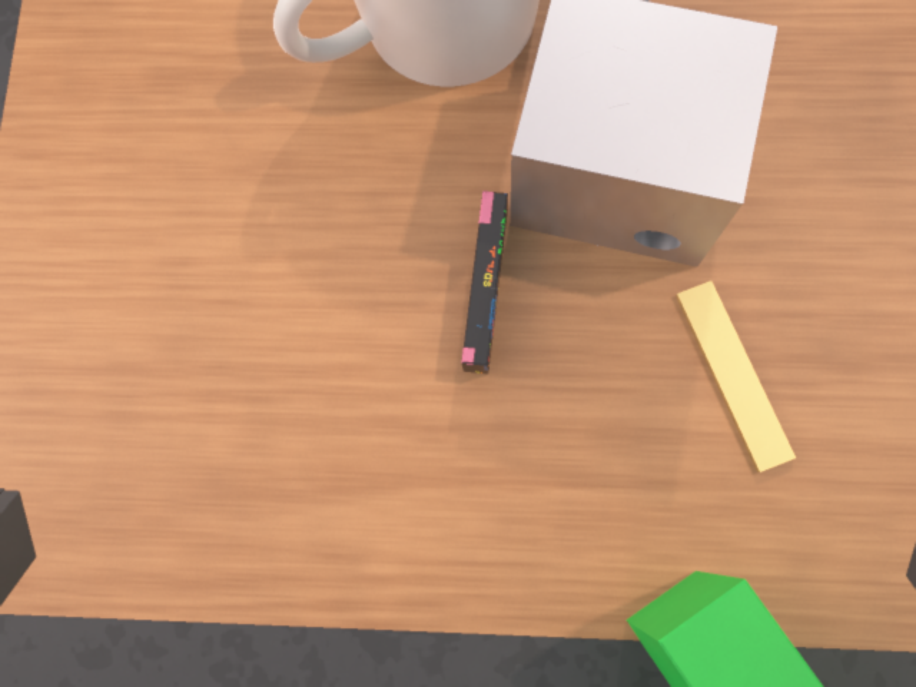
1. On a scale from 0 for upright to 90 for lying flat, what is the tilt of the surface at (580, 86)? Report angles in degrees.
90
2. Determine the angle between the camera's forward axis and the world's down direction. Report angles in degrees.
13
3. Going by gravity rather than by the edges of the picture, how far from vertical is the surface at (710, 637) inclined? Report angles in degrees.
90
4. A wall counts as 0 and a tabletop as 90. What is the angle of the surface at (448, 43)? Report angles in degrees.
3
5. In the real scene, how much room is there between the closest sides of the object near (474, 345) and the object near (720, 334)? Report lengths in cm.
7.5
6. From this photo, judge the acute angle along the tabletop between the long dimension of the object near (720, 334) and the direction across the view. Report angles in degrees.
69
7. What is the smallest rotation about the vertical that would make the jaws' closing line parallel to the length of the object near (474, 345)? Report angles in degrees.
84
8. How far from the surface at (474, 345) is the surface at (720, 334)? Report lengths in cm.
10.3
